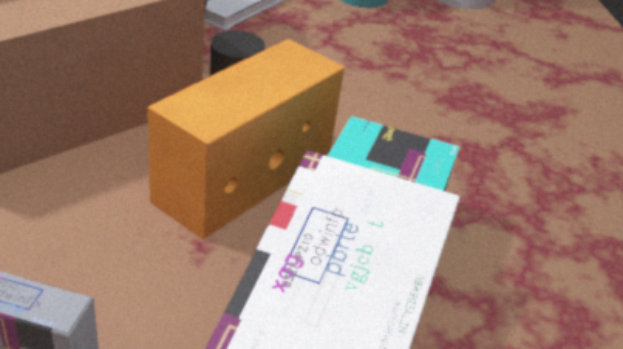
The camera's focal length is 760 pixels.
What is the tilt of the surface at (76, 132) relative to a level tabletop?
~90°
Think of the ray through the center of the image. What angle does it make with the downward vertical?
~53°
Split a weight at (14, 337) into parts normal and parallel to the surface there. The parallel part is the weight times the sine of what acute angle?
~90°
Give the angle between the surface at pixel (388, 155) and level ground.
~0°
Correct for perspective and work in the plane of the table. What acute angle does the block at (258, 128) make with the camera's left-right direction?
~51°
